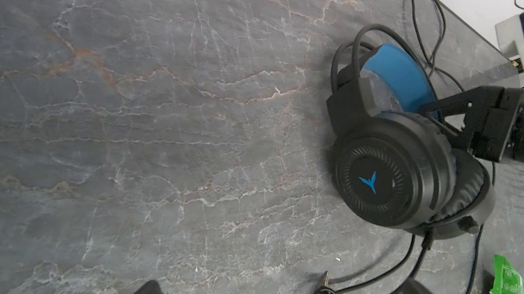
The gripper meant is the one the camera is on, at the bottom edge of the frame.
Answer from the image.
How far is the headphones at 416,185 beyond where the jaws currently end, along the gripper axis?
3.9 inches.
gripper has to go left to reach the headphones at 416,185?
No.
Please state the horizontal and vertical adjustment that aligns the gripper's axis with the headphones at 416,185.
Right: 4.0 inches, down: 1.0 inches.
